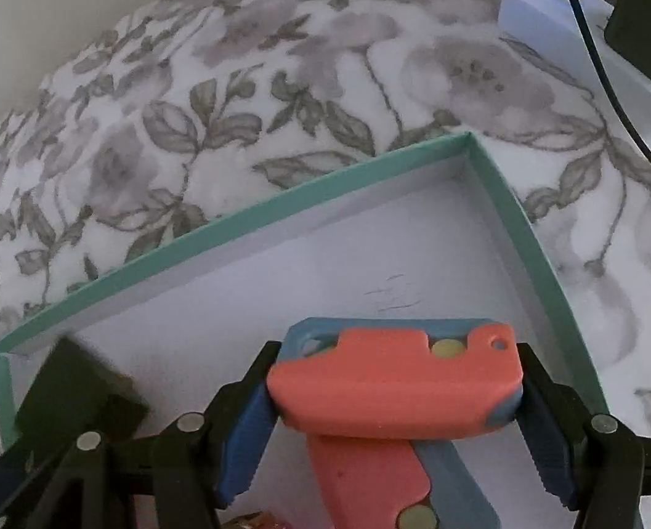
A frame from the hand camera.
I want to know how far the point at (382, 171) is from the point at (197, 11). In mm, please.
Answer:
around 232 millimeters
Depth estimate for the point at (589, 371), please. In mm, please.
Answer:
around 95 millimeters
Tell me if the point at (317, 515) is farther away than the point at (423, 447). Reply YES or NO.
Answer:
YES
Could you estimate how far the point at (340, 172) is from the camera? In mm, please.
Answer:
around 130 millimeters
